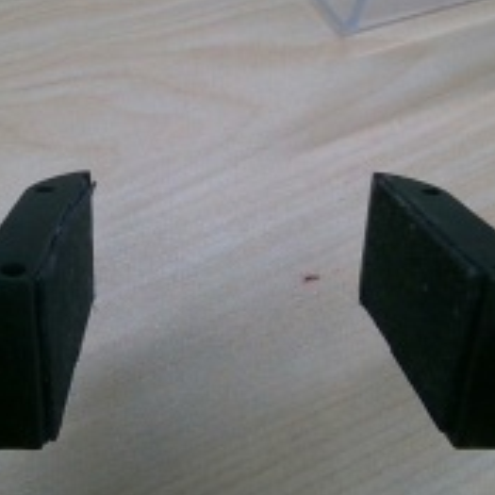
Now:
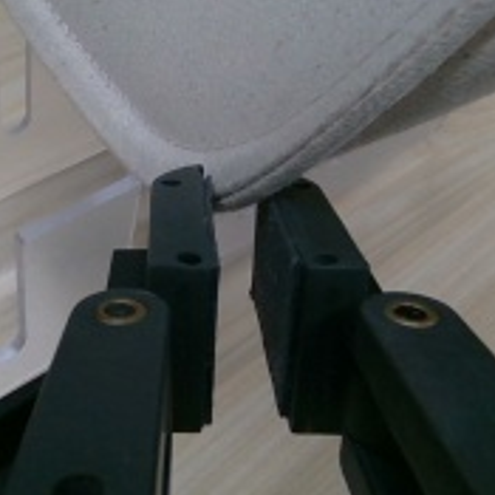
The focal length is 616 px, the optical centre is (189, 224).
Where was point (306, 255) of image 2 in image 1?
on the gripper
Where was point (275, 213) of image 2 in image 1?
on the gripper
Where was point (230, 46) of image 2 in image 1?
out of view
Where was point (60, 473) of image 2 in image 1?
on the gripper
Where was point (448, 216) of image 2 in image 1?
out of view
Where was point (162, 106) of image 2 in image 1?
out of view
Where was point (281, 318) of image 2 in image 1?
on the gripper
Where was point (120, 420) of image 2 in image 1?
on the gripper
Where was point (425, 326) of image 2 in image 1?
on the gripper
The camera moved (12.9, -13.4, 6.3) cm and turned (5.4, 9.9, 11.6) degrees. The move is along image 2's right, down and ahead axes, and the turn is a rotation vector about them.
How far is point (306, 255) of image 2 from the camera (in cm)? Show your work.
Same point in image 1: it moves with the camera, so can't triangulate
Depth ≈ 8.5 cm
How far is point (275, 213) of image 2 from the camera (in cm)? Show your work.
Same point in image 1: it moves with the camera, so can't triangulate
Depth ≈ 10.0 cm
